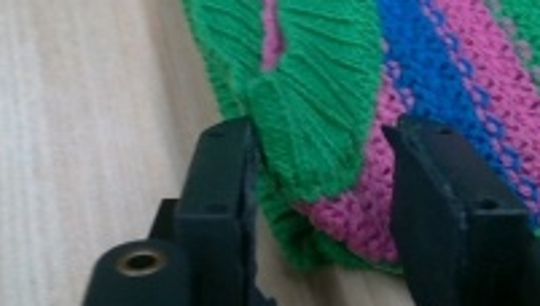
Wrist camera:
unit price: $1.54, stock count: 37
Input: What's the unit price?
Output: $1.54
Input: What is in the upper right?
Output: It is knitted fabric with colorful stripes.
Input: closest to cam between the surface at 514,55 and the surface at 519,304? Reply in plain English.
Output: It looks like the surface at 519,304 is nearer.
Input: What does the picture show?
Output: A black two-fingered gripper is positioned around the edge of a green, pink and blue striped knit item on a pale wood-look surface.
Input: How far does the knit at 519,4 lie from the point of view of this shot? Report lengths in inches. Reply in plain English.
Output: I'd say 4.7 inches.
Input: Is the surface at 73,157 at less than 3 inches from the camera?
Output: no
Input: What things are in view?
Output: A striped knit item, two black gripper fingers and a pale wood-look surface.
